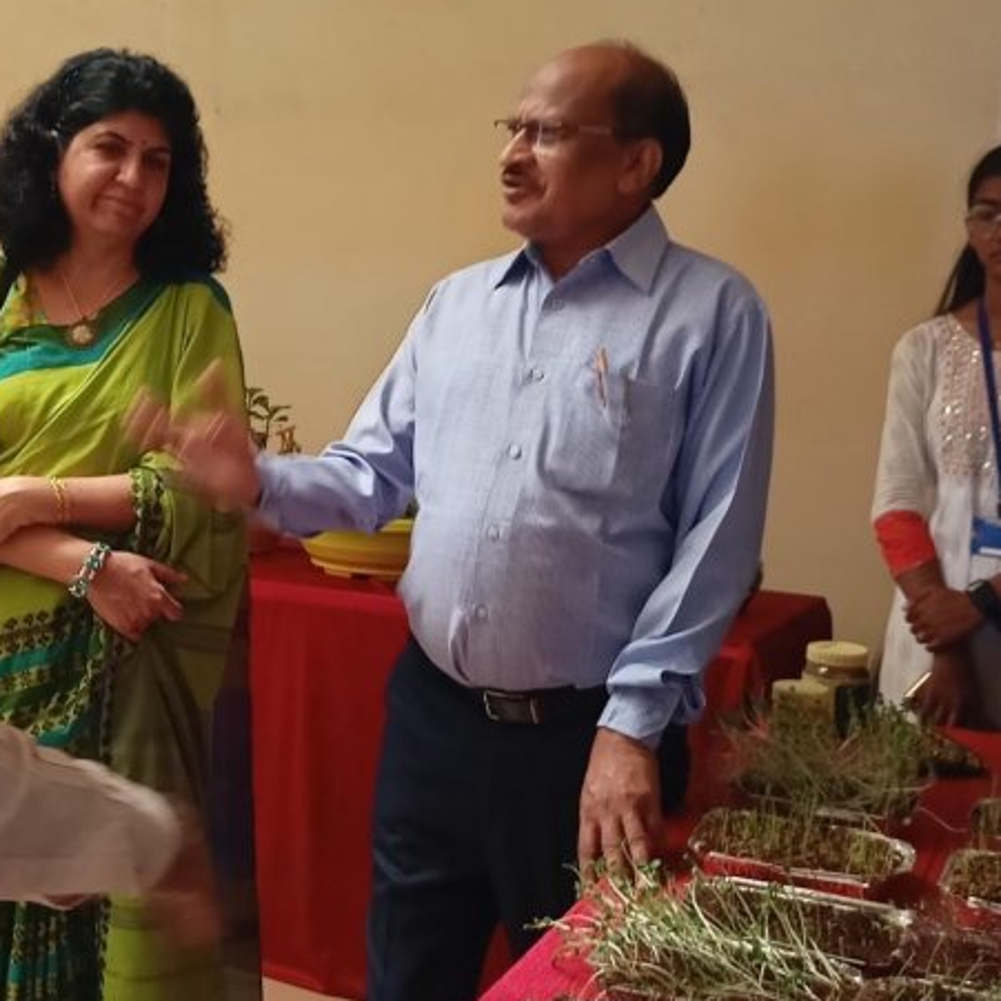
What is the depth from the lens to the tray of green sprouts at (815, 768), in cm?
204.7
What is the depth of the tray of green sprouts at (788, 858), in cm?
183.0
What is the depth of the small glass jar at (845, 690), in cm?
249.2
